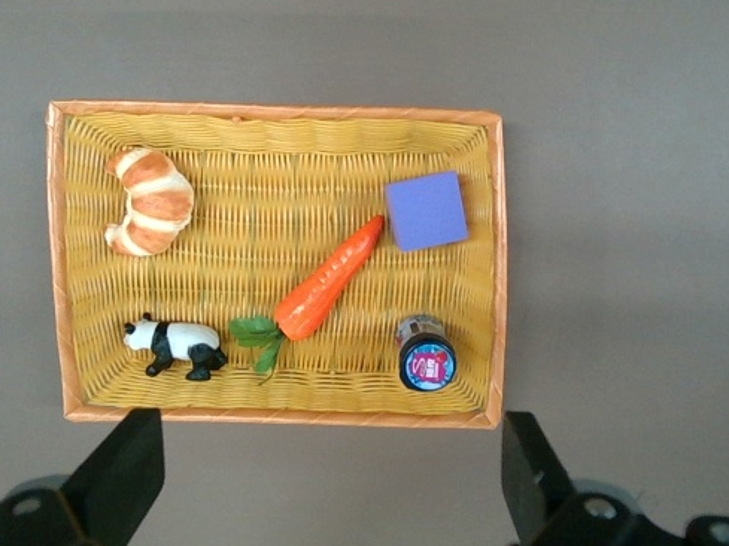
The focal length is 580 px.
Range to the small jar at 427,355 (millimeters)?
487 mm.
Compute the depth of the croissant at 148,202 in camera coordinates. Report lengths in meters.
0.508 m.
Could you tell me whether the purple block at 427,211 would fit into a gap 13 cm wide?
Yes.
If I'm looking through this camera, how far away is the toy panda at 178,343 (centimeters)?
53.8 cm.
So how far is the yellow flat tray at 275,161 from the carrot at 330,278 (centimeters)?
12.5 cm.
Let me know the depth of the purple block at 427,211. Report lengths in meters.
0.500 m.
